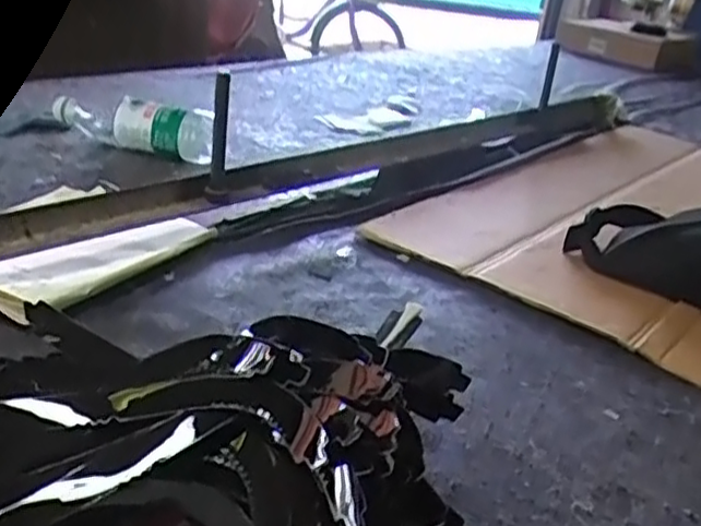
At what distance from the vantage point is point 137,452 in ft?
1.160

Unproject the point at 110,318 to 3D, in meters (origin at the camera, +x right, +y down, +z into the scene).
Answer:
(-0.192, 0.044, 0.583)

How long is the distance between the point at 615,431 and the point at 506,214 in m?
0.461

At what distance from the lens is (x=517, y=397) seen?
0.525 m

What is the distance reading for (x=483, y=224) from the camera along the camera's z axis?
0.913 metres

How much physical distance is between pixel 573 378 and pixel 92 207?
16.90 inches

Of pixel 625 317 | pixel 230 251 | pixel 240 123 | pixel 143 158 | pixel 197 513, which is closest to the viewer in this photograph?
pixel 197 513

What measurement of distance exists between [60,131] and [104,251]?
42.7cm

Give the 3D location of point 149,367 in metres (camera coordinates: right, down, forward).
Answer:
(-0.106, 0.055, 0.384)

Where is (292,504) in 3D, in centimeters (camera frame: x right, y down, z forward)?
(-2.8, 11.5, 34.6)

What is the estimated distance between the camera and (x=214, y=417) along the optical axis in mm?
363

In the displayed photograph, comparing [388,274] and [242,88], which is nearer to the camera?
[388,274]

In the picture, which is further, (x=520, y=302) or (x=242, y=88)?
(x=242, y=88)

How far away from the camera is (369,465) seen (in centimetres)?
32.6

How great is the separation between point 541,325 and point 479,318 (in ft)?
0.174

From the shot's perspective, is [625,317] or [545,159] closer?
[625,317]

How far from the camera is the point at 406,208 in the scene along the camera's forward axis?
85.5cm

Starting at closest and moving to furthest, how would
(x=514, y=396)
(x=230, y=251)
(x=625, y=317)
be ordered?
(x=514, y=396), (x=625, y=317), (x=230, y=251)

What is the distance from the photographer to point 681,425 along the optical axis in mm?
515

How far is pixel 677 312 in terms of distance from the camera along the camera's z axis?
0.649 meters

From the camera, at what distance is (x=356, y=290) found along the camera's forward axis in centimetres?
65.7

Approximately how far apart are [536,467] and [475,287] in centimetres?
23.7

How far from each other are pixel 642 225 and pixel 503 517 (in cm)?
43.3
